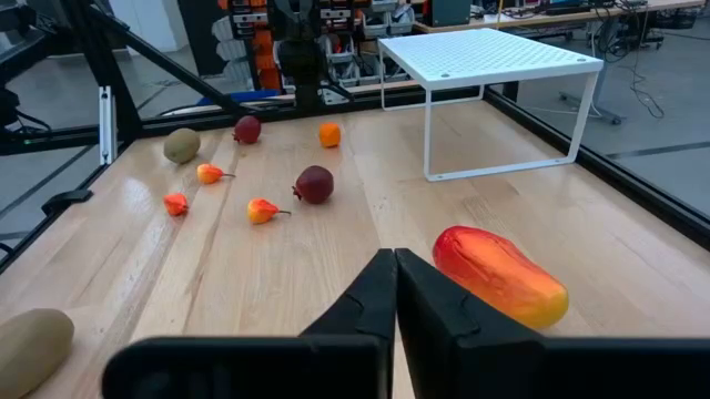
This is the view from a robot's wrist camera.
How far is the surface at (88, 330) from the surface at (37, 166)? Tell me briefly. It comes to 328.7 centimetres.
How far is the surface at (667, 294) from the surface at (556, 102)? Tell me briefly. It comes to 327.0 centimetres.
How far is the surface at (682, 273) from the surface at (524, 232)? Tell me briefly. It comes to 13.3 centimetres.
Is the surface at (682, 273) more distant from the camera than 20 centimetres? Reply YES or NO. YES
